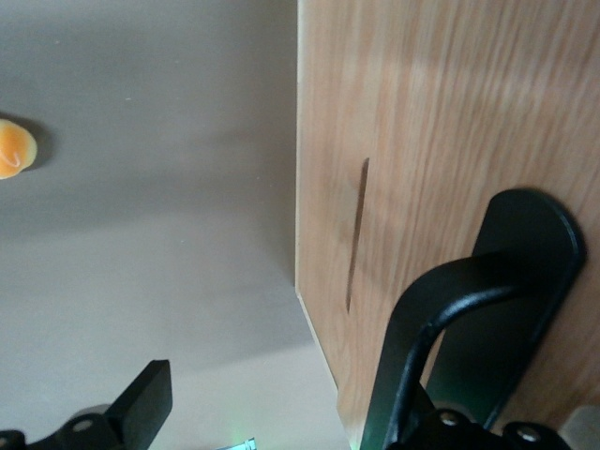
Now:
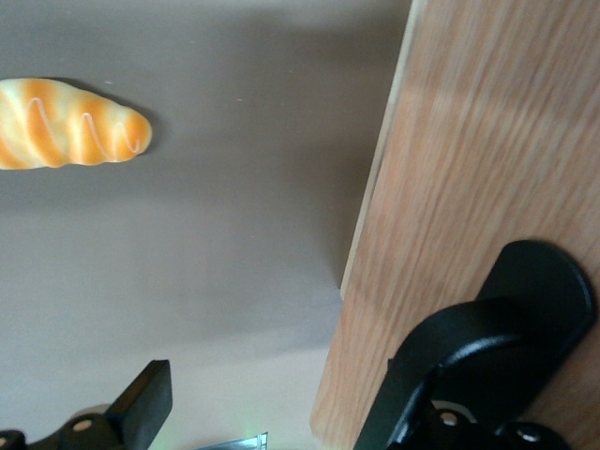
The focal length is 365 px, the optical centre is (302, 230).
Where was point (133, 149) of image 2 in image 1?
[14, 163]
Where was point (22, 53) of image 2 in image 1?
out of view
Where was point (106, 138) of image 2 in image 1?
out of view
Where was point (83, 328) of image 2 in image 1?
[27, 351]
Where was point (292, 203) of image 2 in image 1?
[218, 202]
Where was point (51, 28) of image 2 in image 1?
out of view
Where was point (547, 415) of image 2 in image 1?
on the gripper
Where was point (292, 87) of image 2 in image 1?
[184, 78]
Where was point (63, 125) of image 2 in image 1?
out of view
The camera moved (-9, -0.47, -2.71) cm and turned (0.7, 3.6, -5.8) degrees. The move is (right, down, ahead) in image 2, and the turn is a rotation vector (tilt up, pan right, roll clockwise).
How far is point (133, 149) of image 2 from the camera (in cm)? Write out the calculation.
Same point in image 1: (14, 163)
Lens distortion: small
Without the rotation = (14, 163) rotated by (-0.7, -3.6, 5.8) degrees = (-16, 133)
Parallax in x = -16 - 133 = -149 px
Pixels from centre = -16 - 302 = -318 px
Depth = (focal length * move right - pixels from centre * move ahead) / parallax = (365 * (-9) - (-318) * (-2.71)) / (-149) = (-3285 - 861.78) / (-149) = -4146.78 / (-149) = 27.8 cm
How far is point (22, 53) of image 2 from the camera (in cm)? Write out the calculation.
Same point in image 1: out of view, so can't triangulate
Depth ~ 24.6 cm
